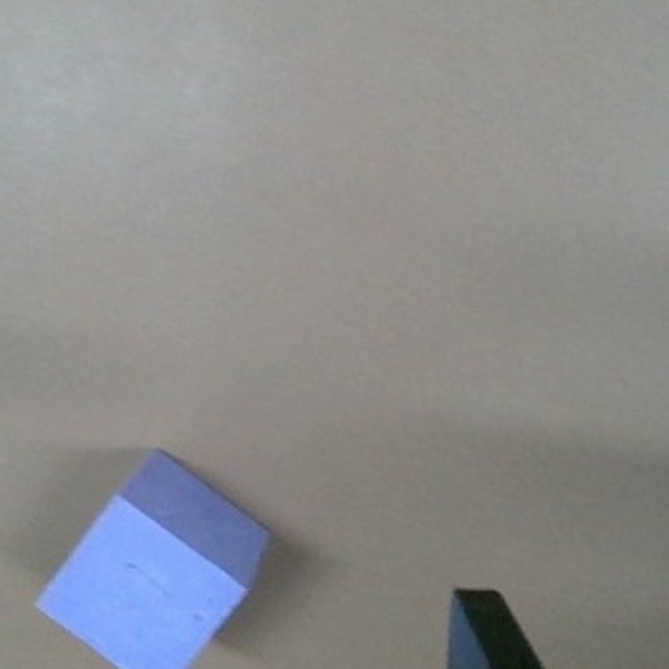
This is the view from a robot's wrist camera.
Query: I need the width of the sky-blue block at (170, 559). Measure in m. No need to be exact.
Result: Roughly 0.06 metres.
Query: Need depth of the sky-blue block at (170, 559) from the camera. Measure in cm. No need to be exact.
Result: About 37 centimetres from the camera.
